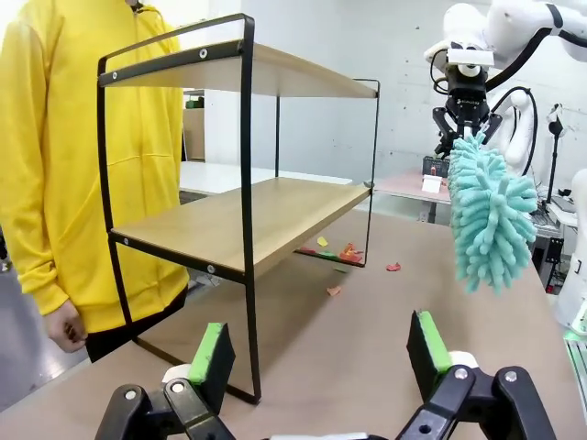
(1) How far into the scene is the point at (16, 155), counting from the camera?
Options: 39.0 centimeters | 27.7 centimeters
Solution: 39.0 centimeters
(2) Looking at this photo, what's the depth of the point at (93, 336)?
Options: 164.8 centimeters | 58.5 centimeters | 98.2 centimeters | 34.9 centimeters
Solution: 58.5 centimeters
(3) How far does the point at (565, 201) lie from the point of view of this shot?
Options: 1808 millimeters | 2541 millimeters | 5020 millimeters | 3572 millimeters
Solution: 1808 millimeters
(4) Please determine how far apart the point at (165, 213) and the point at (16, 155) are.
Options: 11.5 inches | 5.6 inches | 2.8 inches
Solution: 11.5 inches
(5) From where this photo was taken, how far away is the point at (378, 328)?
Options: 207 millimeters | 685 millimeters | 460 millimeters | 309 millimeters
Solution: 460 millimeters
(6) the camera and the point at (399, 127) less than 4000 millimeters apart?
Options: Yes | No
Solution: Yes
